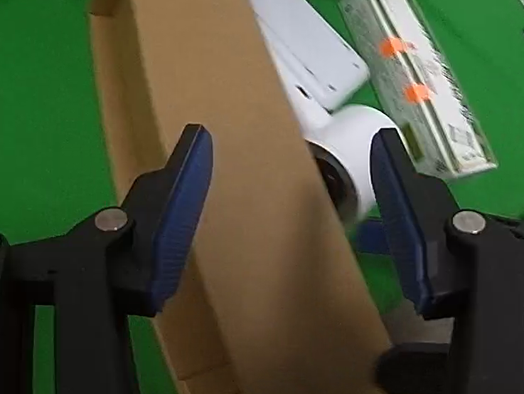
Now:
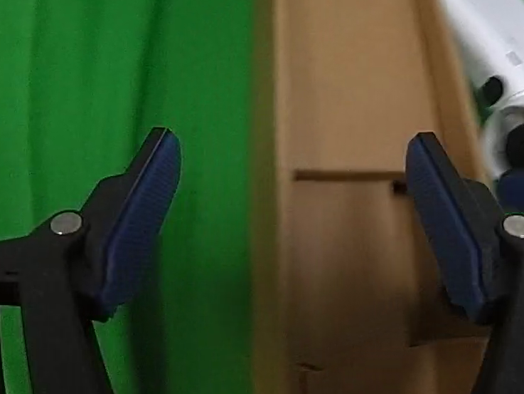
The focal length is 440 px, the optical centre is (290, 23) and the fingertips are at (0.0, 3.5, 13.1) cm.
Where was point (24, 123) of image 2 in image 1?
out of view
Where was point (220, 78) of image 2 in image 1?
[9, 109]
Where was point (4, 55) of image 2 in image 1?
out of view
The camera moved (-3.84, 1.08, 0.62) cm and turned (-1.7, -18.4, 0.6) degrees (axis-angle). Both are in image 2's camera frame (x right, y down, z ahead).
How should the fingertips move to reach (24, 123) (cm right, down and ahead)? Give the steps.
In image 1: out of view, so can't triangulate
Estimated depth ≈ 17.7 cm
Right of the camera ≈ -12.6 cm
Down from the camera ≈ 4.7 cm
Offset = (right, down, depth) − fingertips = (-12.6, 4.7, 17.7) − (0.0, 3.5, 13.1) = (-12.6, 1.2, 4.6) cm
If I closed now, would that point be between the fingertips? no
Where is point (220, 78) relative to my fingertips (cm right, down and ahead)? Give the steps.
In image 1: (9, 109)
Lens distortion: too large to triangulate
Estimated depth ≈ 21.4 cm
Right of the camera = (x − centre x) × depth / focal length = (220 − 290) × 21.4 / 440 = -3.4 cm
Down from the camera = (y − centre y) × depth / focal length = (78 − 23) × 21.4 / 440 = 2.7 cm
Offset = (right, down, depth) − fingertips = (-3.4, 2.7, 21.4) − (0.0, 3.5, 13.1) = (-3.4, -0.8, 8.3) cm
If I closed now, would that point be between the fingertips? no
